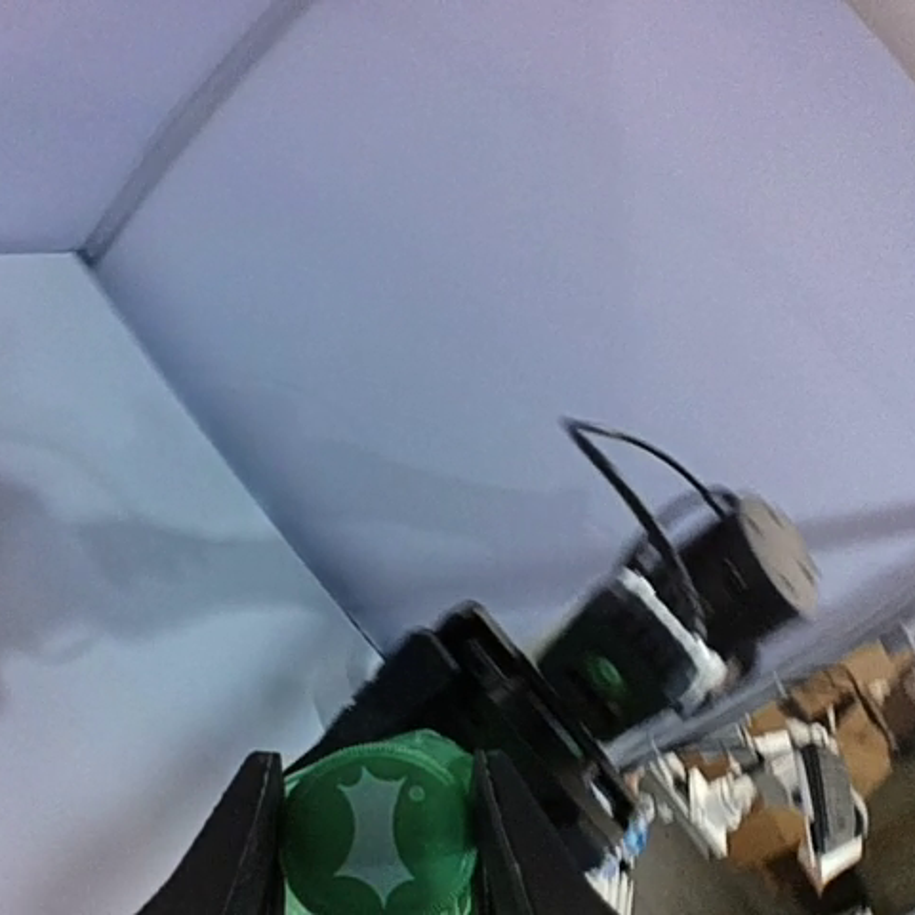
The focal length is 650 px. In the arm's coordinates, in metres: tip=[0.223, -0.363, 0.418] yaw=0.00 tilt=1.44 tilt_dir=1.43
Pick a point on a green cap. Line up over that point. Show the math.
Green cap: pixel (376, 818)
Where the gripper would land: (377, 785)
Offset right in the image ≈ -0.006 m
Offset up in the image ≈ -0.010 m
Image right, in the arm's axes = (cos(yaw), sin(yaw)) = (cos(0.00), sin(0.00)) = (1.000, 0.000)
Image up, in the arm's axes = (-sin(yaw), cos(yaw)) = (0.000, 1.000)
Move = offset right × image right + offset up × image up = -0.006 × (1.000, 0.000) + (-0.010) × (0.000, 1.000) = (-0.006, -0.010) m
Target = tip + move = (0.223, -0.363) + (-0.006, -0.010) = (0.217, -0.373) m
Distance to move = √((-0.006)² + (-0.010)²) = 0.012 m
Lined up before the move (within 0.02 m)? 0.012 < 0.02, so yes
